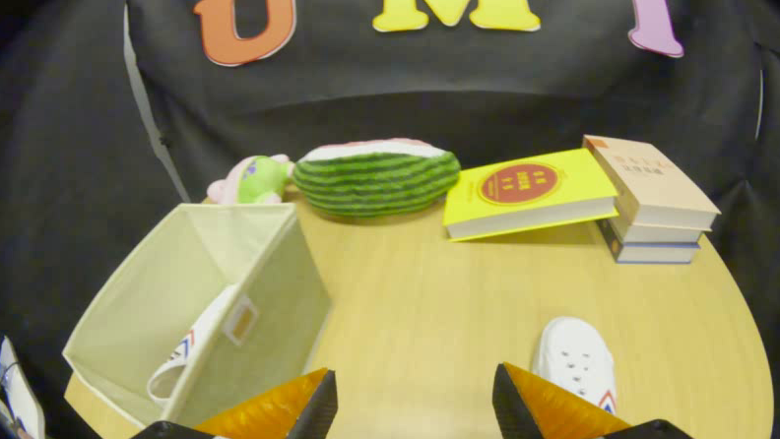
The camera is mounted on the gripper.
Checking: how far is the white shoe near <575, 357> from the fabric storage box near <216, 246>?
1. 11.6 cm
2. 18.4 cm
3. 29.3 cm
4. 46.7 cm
4
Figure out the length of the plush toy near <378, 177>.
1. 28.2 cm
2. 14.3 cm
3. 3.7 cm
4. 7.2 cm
1
